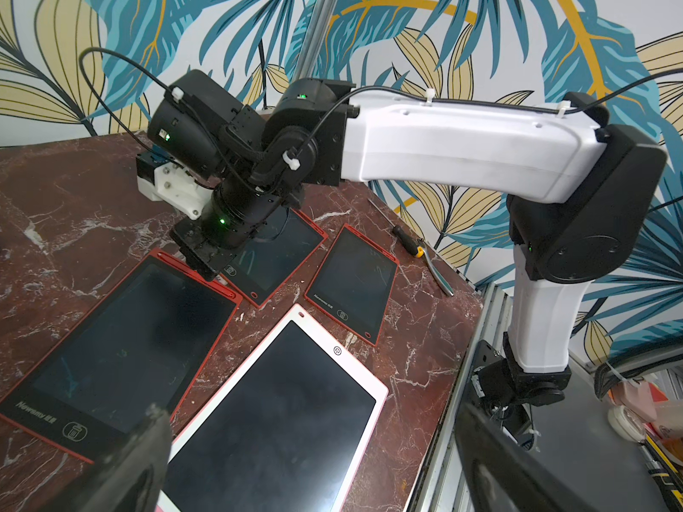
Estimate how far from the lens the smaller red tablet at (129, 359) is.
A. 573 mm
B. 325 mm
C. 184 mm
D. 1010 mm
B
In this wrist-cam shot, is the smaller red tablet at (129, 359) on the left or the right side of the fingers?
A. right
B. left
B
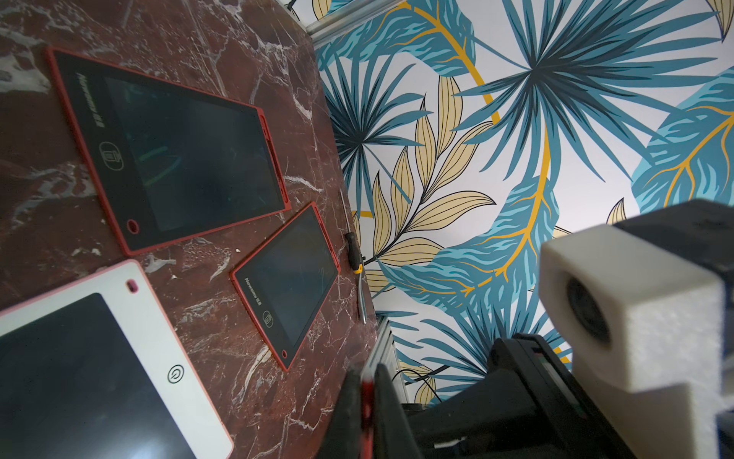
Estimate how far from the lens the white tablet at (103, 393) is.
A. 169 mm
B. 300 mm
A
In this wrist-cam shot, is the white tablet at (103, 393) on the left or the right side of the fingers?
A. right
B. left
B
